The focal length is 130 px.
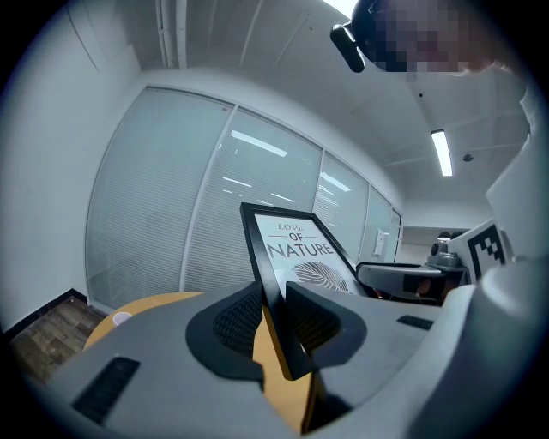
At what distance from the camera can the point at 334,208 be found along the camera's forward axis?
1.57 m

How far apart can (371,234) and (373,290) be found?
2.41 m

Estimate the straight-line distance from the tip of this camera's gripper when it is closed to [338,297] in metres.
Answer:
0.05

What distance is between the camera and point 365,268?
0.411ft

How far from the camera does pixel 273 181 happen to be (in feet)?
4.05

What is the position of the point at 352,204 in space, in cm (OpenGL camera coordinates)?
(113.2, 22.7, -171.5)

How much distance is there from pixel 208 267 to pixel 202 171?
835mm

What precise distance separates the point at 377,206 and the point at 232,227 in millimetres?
2486

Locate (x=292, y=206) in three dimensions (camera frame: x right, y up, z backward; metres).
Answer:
(0.181, 0.143, -1.320)

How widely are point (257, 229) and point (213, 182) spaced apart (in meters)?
1.06

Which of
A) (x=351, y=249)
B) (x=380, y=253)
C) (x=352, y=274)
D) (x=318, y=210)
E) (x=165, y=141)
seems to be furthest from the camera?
(x=380, y=253)

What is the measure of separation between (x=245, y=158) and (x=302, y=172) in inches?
24.76

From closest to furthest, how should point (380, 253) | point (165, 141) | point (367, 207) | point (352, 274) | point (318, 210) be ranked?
1. point (352, 274)
2. point (165, 141)
3. point (318, 210)
4. point (367, 207)
5. point (380, 253)

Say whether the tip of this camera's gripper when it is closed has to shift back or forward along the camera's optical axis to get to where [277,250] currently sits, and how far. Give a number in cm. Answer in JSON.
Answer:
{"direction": "forward", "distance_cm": 2.9}

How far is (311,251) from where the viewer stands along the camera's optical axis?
15.3 cm

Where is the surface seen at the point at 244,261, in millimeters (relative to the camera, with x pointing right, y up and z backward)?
(-271, -378, -1138)

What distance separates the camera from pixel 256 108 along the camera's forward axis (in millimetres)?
1130

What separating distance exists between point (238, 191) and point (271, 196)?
0.32 m

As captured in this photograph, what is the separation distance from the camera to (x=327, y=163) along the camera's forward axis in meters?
1.52

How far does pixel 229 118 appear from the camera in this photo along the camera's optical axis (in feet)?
3.39

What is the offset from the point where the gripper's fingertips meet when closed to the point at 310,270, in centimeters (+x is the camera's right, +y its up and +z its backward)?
(3.2, -0.3, -2.6)

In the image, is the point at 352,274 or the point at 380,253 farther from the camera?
the point at 380,253

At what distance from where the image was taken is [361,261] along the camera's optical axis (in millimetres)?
1843

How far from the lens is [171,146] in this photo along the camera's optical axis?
33.45 inches

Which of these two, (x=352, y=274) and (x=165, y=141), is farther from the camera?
(x=165, y=141)

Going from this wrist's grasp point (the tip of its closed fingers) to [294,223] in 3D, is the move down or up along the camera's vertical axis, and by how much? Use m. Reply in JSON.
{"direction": "up", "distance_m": 0.049}
